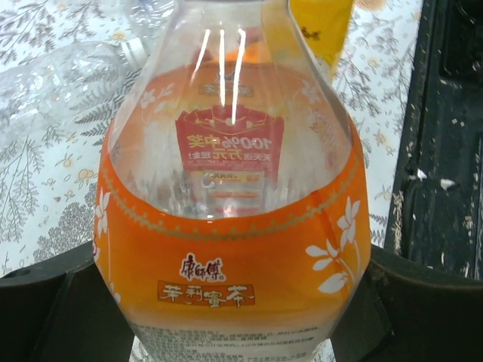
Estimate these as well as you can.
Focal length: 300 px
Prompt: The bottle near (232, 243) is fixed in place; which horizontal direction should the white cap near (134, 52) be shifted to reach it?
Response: right

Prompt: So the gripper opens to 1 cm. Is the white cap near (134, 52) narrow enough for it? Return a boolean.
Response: false

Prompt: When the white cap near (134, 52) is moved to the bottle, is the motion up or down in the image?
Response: down

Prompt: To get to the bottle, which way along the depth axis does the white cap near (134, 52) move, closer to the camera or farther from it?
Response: closer

